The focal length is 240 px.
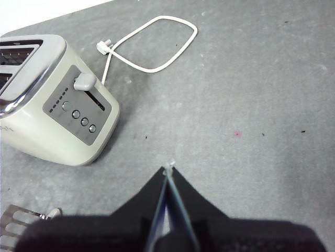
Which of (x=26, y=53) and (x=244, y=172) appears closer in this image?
(x=244, y=172)

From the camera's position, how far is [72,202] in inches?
15.88

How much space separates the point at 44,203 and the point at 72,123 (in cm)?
17.3

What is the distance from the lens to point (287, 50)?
420mm

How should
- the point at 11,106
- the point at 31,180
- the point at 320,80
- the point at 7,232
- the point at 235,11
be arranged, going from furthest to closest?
1. the point at 235,11
2. the point at 31,180
3. the point at 7,232
4. the point at 320,80
5. the point at 11,106

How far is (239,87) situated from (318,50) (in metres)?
0.14

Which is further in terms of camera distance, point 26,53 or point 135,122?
point 135,122

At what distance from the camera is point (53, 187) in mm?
436

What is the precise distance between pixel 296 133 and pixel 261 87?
100mm

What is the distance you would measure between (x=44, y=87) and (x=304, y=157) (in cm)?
35.5

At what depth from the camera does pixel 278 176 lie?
1.032 feet

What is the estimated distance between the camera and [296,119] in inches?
13.68

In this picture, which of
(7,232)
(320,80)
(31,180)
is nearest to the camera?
(320,80)

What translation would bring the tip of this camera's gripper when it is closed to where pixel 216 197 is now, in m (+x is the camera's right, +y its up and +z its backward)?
(0.063, -0.073, -0.194)

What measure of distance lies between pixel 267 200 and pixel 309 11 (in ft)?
1.23

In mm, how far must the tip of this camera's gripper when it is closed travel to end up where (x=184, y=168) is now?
237

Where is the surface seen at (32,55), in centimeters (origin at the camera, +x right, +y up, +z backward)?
(-20.0, 10.0, -34.0)

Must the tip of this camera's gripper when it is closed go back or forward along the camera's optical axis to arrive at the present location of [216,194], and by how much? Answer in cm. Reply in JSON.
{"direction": "forward", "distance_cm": 19.5}

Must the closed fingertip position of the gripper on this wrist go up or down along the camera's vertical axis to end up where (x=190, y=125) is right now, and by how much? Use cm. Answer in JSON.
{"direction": "up", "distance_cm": 2.5}

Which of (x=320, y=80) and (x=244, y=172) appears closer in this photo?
(x=244, y=172)

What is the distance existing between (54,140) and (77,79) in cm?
9.5

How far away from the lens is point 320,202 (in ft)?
0.93

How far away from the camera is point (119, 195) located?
14.99 inches

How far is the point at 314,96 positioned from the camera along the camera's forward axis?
357mm

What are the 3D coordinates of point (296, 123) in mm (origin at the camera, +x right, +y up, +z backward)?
(180, 2, -344)

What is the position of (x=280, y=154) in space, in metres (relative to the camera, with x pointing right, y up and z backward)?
(0.151, -0.041, -0.328)

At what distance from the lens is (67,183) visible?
1.409 ft
